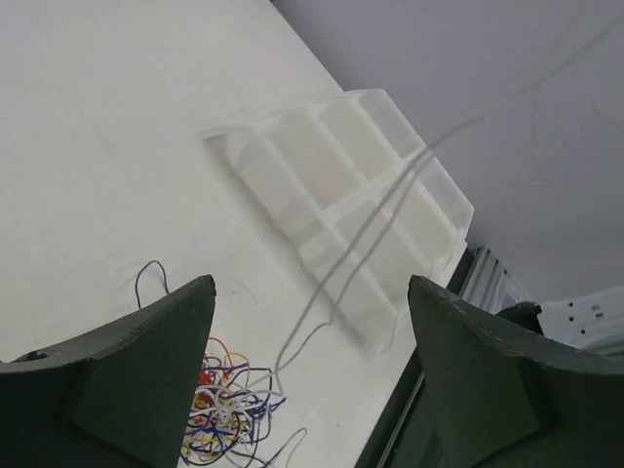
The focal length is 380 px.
How far into the scene is the spot at (335, 421), counting from the camera?
=> Around 43 cm
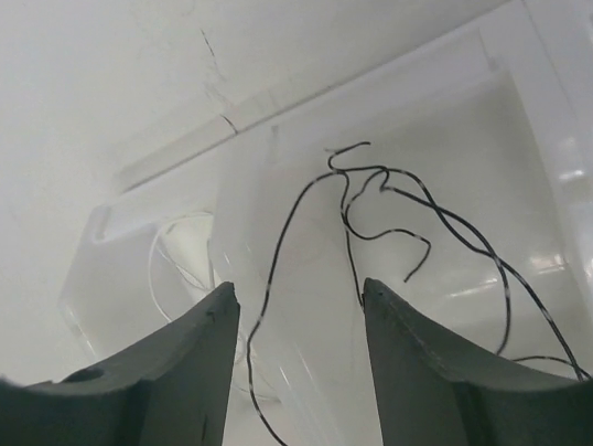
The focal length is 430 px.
How far into the scene is the spot at (326, 167), counting from the camera?
=> Around 22 cm
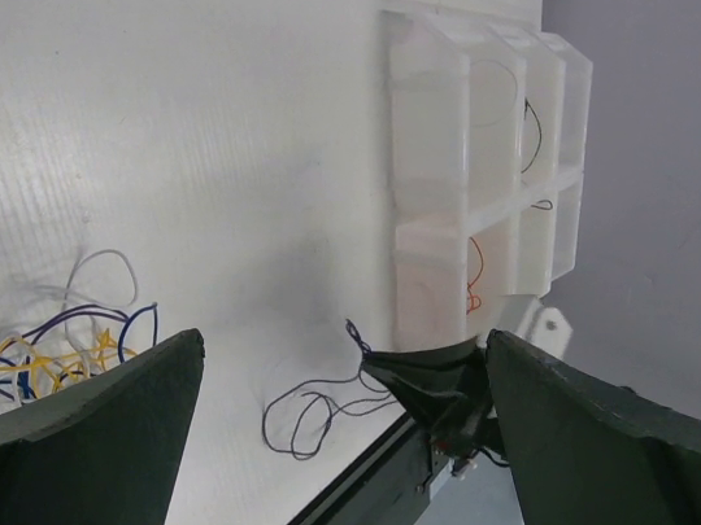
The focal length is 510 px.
How far into the scene is the spot at (233, 437), counting from the camera?
=> Around 37 cm
